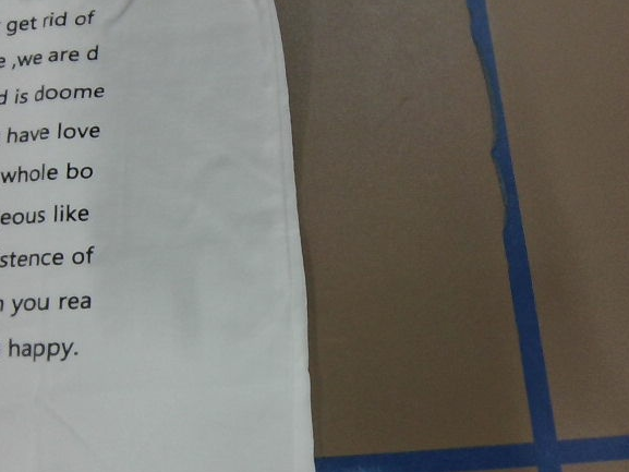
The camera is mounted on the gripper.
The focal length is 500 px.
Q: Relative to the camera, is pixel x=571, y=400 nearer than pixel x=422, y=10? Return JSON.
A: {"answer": true}
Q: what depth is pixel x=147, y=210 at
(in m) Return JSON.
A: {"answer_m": 0.255}
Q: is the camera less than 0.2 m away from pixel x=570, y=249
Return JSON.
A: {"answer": false}
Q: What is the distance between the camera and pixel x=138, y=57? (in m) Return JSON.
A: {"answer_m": 0.270}
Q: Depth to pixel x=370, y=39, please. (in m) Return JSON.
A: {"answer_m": 0.264}
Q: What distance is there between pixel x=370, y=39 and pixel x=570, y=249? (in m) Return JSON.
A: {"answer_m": 0.144}
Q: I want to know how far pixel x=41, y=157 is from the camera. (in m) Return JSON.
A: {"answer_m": 0.263}
